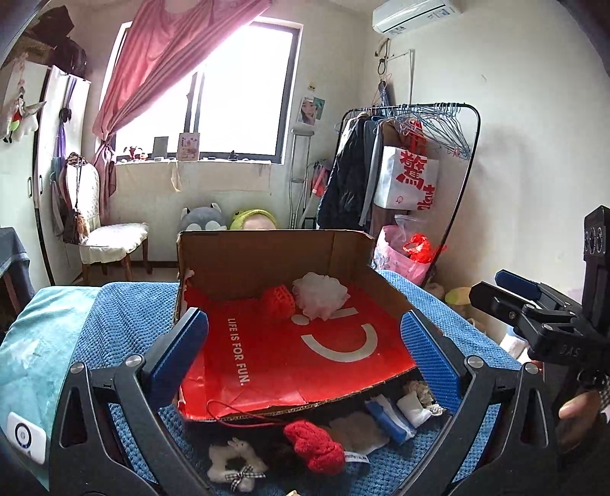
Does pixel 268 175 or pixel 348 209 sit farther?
pixel 268 175

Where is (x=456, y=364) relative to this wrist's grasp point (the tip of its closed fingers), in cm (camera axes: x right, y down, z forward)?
(5.4, 0.8, -6.9)

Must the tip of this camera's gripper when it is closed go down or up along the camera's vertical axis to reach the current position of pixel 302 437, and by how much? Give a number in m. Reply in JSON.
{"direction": "down", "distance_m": 0.146}

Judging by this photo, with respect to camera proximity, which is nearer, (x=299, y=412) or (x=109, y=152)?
(x=299, y=412)

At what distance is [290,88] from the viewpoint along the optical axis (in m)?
1.691

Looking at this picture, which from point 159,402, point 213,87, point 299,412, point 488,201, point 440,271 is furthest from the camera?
point 213,87

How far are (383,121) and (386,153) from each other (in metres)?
0.180

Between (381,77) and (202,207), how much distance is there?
1781 mm

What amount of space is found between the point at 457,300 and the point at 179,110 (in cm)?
229.3

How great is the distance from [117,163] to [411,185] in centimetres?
212.7

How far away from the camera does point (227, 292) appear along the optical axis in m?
0.410

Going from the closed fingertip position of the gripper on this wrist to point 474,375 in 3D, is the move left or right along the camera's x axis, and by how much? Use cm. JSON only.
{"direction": "right", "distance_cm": 5.7}

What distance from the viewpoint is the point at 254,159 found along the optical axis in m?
1.847

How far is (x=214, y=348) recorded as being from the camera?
0.296 metres

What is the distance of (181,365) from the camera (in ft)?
0.246

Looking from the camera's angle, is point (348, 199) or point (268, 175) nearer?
point (348, 199)

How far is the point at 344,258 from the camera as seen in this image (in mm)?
474

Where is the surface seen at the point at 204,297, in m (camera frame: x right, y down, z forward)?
(-0.174, 0.096, 0.385)

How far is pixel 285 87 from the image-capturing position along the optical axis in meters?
1.704

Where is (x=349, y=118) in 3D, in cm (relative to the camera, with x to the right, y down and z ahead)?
(33.2, -88.5, 147.3)

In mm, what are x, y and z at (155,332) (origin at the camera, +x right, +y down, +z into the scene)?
(-230, 139, 296)

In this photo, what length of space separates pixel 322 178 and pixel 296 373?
1716mm

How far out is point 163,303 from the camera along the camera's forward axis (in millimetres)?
371

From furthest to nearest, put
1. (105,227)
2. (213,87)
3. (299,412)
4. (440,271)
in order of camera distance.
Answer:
(213,87), (105,227), (440,271), (299,412)

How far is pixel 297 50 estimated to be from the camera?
1533 millimetres

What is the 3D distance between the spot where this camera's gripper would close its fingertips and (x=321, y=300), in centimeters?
26.8

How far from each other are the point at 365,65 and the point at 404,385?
2.309 meters
